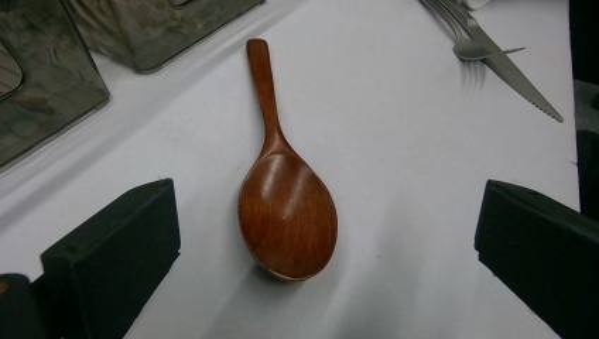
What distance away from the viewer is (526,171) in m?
0.173

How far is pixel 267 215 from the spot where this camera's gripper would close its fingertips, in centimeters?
2.9

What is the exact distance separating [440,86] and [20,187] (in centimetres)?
25.4

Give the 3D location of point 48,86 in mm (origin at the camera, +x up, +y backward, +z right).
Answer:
(41, -152, -126)

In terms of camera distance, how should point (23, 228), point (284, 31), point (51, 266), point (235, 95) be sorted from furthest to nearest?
point (284, 31)
point (235, 95)
point (23, 228)
point (51, 266)

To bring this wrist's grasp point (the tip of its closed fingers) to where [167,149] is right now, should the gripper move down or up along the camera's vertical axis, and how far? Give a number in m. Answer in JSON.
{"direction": "up", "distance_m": 0.019}

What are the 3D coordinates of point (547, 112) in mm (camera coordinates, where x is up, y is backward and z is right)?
(39, -205, 167)

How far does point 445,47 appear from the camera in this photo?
0.252 metres

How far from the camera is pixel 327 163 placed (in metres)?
0.167

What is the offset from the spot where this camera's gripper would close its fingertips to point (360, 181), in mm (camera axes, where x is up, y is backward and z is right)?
(1, -47, 23)

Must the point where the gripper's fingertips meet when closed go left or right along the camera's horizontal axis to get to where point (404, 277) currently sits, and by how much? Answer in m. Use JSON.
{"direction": "right", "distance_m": 0.035}

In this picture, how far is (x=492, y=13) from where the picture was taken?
0.977ft

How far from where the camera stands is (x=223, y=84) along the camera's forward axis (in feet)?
0.668

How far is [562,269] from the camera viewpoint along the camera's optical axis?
6.3cm

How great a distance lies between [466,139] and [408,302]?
0.111m

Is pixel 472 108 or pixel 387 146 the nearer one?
pixel 387 146

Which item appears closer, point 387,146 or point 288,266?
point 288,266

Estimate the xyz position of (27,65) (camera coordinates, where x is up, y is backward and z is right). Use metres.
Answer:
(0.048, -0.140, -0.126)

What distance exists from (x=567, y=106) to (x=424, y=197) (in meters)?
0.145

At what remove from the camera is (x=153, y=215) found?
0.071 m

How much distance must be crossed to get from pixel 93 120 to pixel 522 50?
0.322 meters

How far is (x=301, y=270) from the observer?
11.3 centimetres

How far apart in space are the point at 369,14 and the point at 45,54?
245 mm

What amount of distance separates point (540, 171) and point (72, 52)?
0.856ft

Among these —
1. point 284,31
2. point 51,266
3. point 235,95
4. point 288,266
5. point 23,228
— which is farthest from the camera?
point 284,31

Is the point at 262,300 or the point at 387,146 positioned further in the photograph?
the point at 387,146

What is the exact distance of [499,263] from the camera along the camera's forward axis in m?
0.079
